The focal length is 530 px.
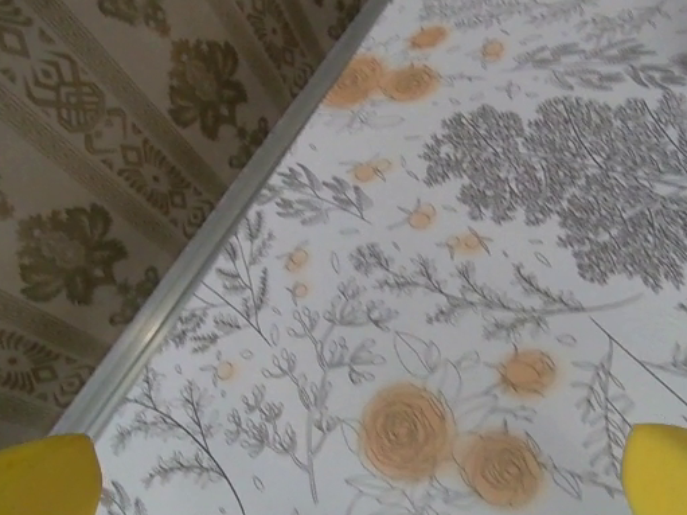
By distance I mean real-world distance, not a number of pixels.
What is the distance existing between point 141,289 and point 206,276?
0.09 metres

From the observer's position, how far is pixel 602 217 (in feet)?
0.76

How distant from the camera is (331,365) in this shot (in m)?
0.24

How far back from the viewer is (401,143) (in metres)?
0.29

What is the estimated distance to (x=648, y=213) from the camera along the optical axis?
0.23 m

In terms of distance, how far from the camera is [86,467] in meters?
0.09

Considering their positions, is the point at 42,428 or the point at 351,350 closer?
the point at 351,350

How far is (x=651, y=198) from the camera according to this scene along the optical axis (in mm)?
228

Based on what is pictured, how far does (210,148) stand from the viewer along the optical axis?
1.227ft

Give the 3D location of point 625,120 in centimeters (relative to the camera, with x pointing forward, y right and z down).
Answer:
(25.1, 13.7, -6.6)

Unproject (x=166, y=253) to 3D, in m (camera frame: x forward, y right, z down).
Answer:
(0.371, -0.126, -0.003)

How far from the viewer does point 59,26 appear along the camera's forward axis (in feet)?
0.89

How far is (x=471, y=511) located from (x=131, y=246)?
26.4 cm

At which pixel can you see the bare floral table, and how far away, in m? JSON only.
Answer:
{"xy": [518, 210], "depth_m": 0.248}

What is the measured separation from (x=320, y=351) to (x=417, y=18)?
23.0 cm

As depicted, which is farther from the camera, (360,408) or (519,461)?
(360,408)

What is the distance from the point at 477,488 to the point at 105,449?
0.604 feet

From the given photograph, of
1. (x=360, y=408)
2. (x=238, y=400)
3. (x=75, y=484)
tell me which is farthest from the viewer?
(x=238, y=400)
